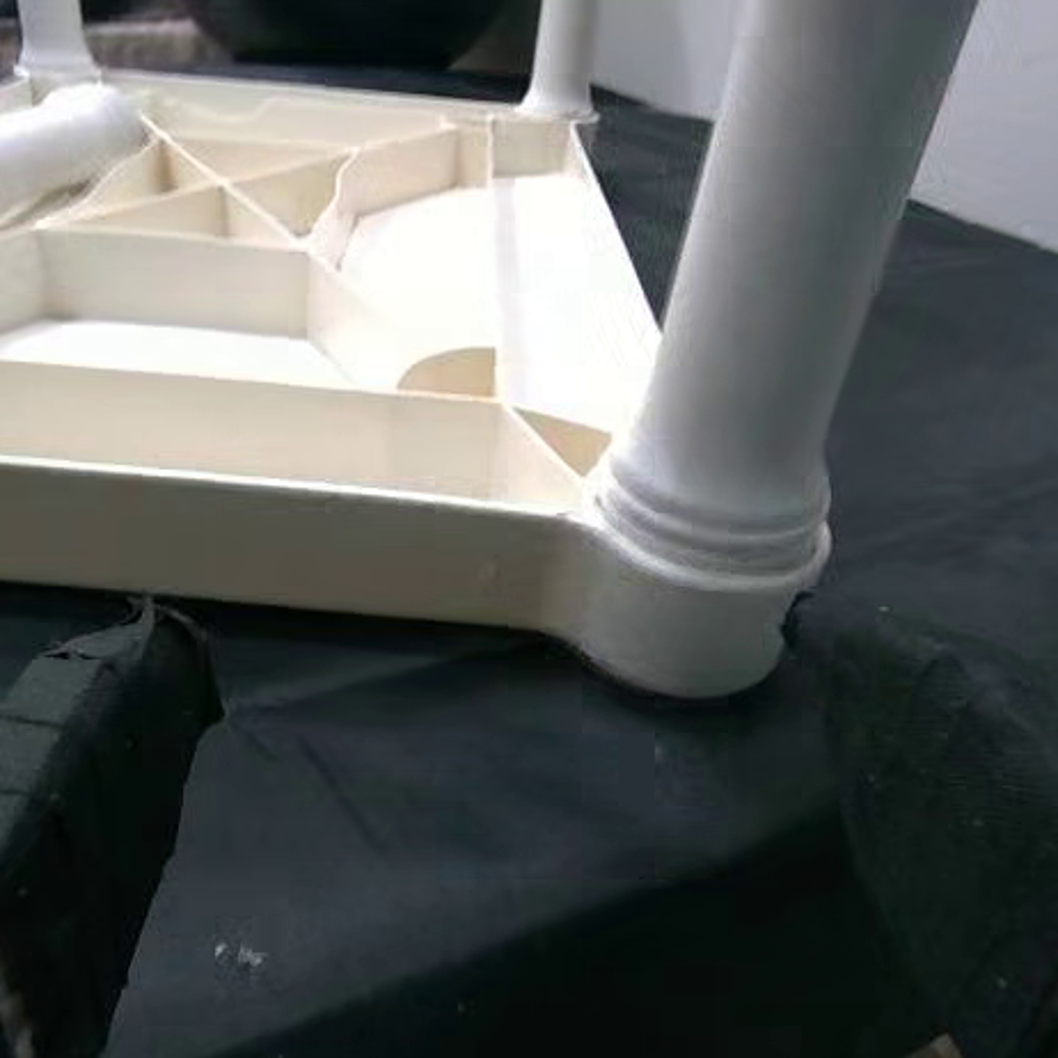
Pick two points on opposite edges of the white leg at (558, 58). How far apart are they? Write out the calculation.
Physical size ≈ 3.4 cm
Opposite edges: (534, 57), (592, 60)
Size in pixels = √((592 − 534)² + (60 − 57)²) = 58 px
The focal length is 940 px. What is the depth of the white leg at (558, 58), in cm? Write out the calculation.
Distance from the camera = focal length × physical size ÷ size in pixels = 940 × 3.4 ÷ 58 = 55.1 cm
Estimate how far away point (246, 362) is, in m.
0.310
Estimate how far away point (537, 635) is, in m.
0.210
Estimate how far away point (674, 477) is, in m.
0.190
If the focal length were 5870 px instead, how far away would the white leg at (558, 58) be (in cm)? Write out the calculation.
Distance from the camera = focal length × physical size ÷ size in pixels = 5870 × 3.4 ÷ 58 = 344.1 cm
